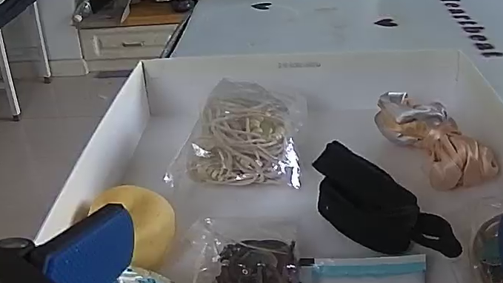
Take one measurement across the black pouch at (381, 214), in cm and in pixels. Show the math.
Real size ≈ 4.2 cm
Edge pixels: (358, 244), (403, 187)
Apparent size = sqrt((403 - 358)^2 + (244 - 187)^2) = 73 px
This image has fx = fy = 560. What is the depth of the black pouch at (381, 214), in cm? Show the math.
Distance = focal length * real size / apparent size = 560 * 4.2 / 73 = 32.2 cm
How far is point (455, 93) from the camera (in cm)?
45.1
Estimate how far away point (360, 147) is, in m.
0.41
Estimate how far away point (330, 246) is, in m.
0.31
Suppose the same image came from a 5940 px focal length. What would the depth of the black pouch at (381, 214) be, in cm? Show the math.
Distance = focal length * real size / apparent size = 5940 * 4.2 / 73 = 341.8 cm
